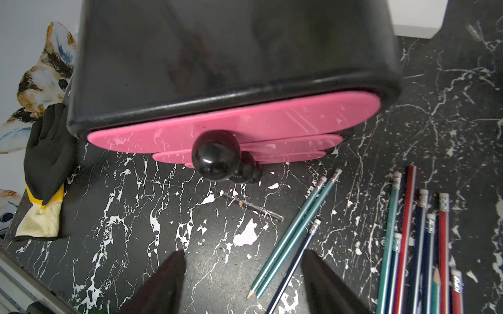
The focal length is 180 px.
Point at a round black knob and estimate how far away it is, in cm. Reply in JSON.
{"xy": [215, 147], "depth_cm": 9.7}
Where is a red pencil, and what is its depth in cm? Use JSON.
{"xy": [413, 169], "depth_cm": 20.7}
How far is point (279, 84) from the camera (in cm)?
7.4
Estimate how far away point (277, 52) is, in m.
0.08
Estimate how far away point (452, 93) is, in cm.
21.4
